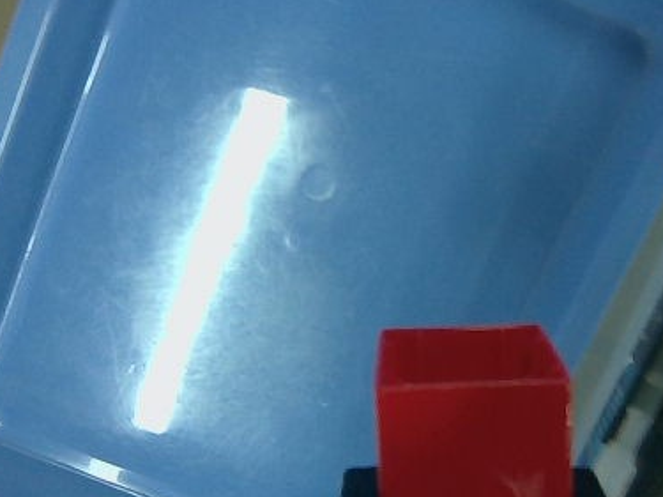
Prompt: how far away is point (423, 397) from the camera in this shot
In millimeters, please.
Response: around 137 mm

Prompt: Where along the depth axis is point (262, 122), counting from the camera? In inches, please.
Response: around 14.0 in

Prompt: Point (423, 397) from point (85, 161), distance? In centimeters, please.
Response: around 26.8 cm

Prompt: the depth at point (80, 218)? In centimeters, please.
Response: around 37.3 cm

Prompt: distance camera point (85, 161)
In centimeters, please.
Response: around 36.7 cm

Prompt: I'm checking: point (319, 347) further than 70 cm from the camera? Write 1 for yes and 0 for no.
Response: 0

